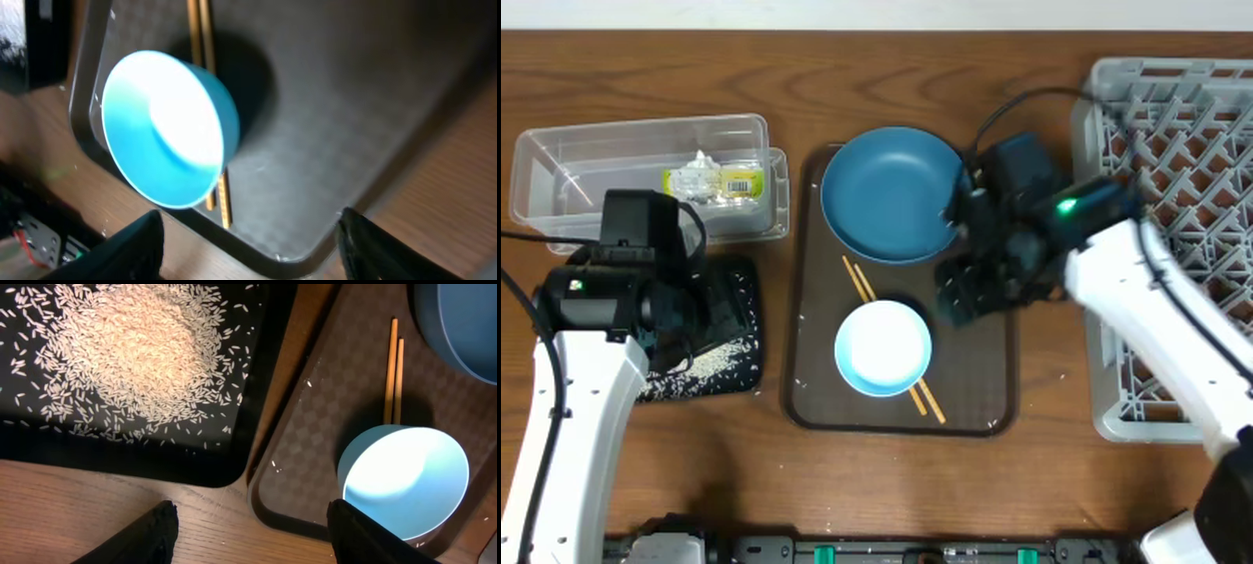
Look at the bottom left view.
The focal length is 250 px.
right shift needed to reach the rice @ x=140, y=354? No
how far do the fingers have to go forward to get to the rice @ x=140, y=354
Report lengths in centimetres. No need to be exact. Close to 14 cm.
